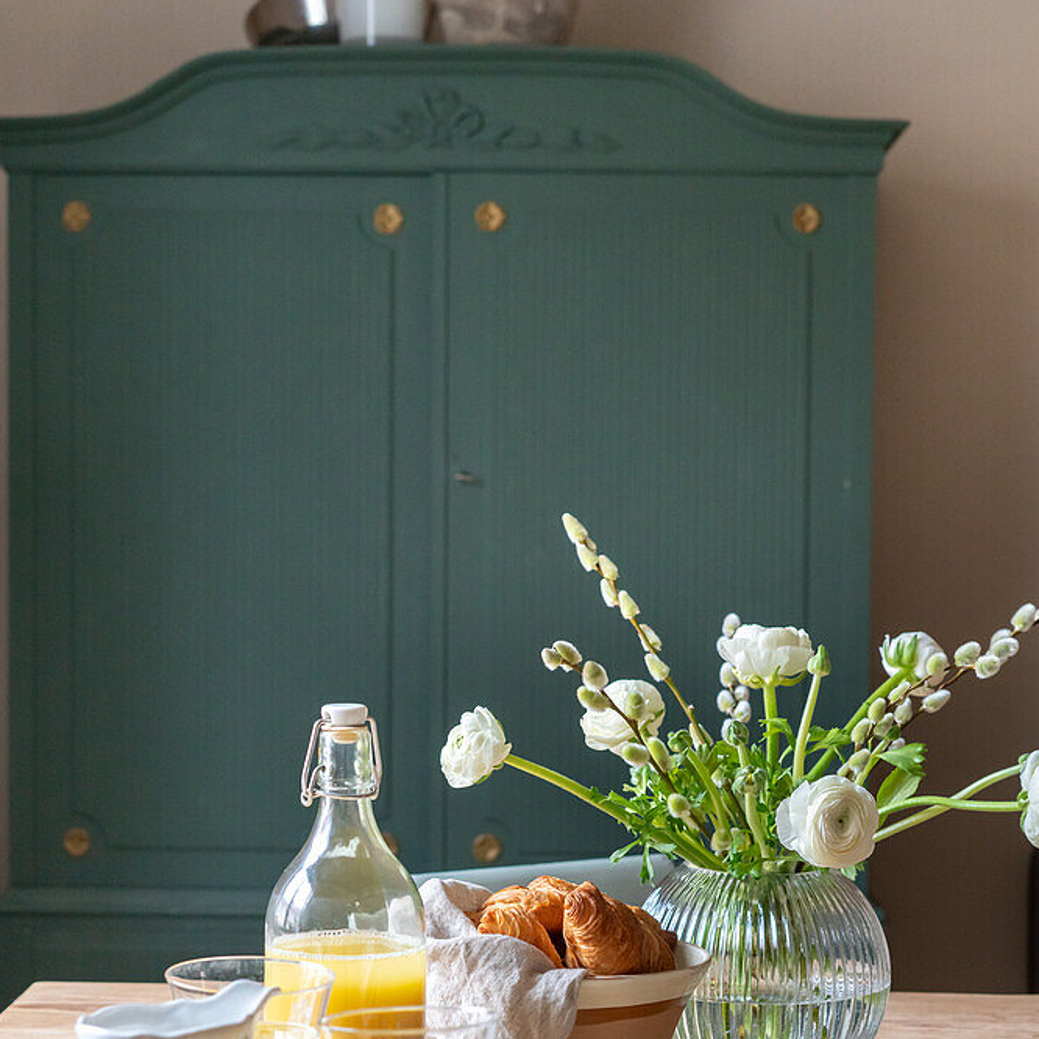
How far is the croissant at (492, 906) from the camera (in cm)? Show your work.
Opposite edges: (474, 913), (524, 913)
Physical size ≈ 3.4 cm
Size in the image = 524 - 474 = 50 px
Focal length ≈ 1570 px
Distance = focal length * physical size / size in the image = 1570 * 3.4 / 50 = 106.8 cm
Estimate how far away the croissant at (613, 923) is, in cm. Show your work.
Opposite edges: (563, 938), (676, 938)
Physical size ≈ 7.2 cm
Size in the image = 676 - 563 = 113 px
Distance = focal length * physical size / size in the image = 1570 * 7.2 / 113 = 100.0 cm
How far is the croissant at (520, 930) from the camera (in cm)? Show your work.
Opposite edges: (475, 920), (562, 960)
Physical size ≈ 6.3 cm
Size in the image = sqrt((562 - 475)^2 + (960 - 920)^2) = 96 px
Distance = focal length * physical size / size in the image = 1570 * 6.3 / 96 = 103.0 cm
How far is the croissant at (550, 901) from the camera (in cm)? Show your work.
Opposite edges: (566, 880), (549, 932)
Physical size ≈ 3.7 cm
Size in the image = sqrt((566 - 549)^2 + (932 - 880)^2) = 55 px
Distance = focal length * physical size / size in the image = 1570 * 3.7 / 55 = 105.6 cm
